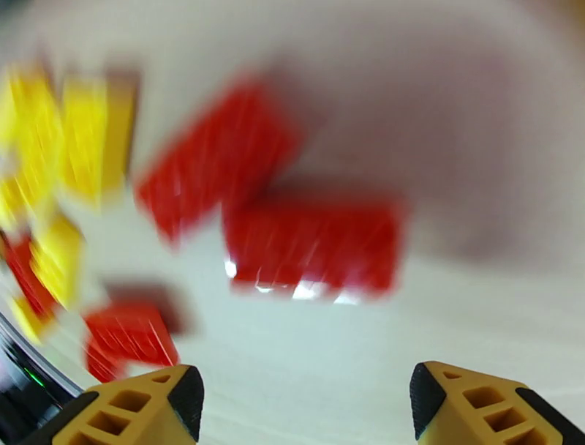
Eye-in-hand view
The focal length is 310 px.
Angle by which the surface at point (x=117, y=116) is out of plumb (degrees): 3
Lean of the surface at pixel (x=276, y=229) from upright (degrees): 90
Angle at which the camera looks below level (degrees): 68
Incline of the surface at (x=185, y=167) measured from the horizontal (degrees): 2
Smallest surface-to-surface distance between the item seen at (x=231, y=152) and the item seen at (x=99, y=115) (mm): 19
